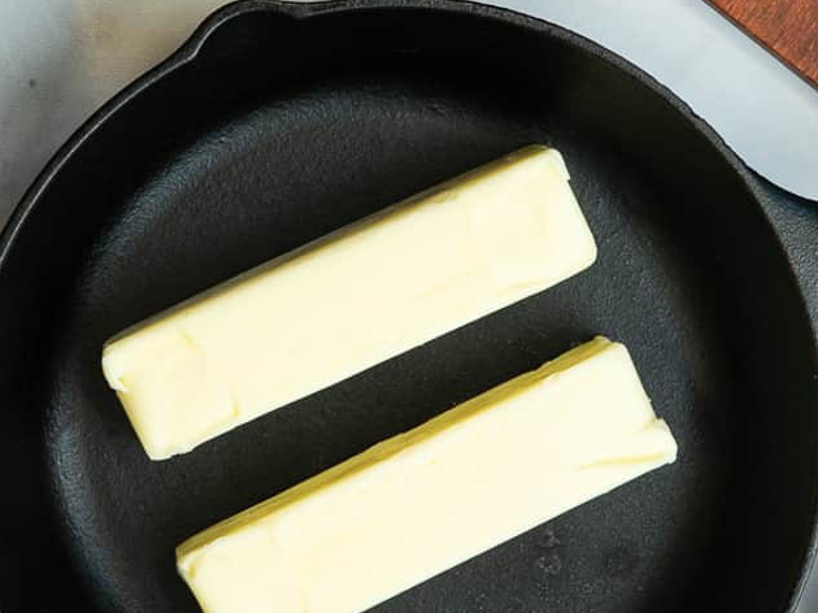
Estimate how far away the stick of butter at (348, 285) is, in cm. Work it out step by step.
Opposite edges: (122, 406), (578, 201)
Real size ≈ 12.4 cm
Apparent size = √((578 - 122)² + (406 - 201)²) = 500 px
Focal length ≈ 3410 px
Distance = focal length · real size / apparent size = 3410 · 12.4 / 500 = 84.6 cm
